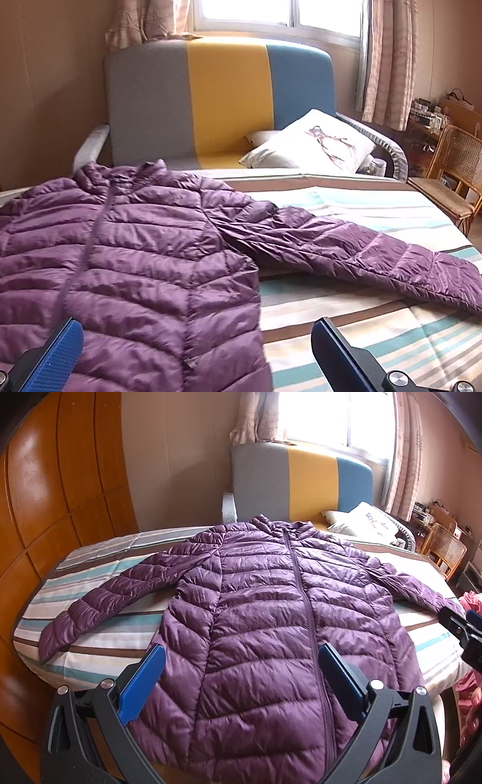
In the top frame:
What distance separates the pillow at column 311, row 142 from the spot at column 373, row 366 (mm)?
928 mm.
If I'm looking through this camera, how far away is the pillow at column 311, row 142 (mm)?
946 mm.
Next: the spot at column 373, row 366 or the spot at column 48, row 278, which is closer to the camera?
The spot at column 373, row 366.
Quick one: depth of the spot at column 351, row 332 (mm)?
261 mm.
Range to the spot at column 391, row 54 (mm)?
1345 mm.
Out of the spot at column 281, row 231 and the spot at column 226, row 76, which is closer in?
The spot at column 281, row 231.
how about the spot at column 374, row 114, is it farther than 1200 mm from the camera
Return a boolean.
True
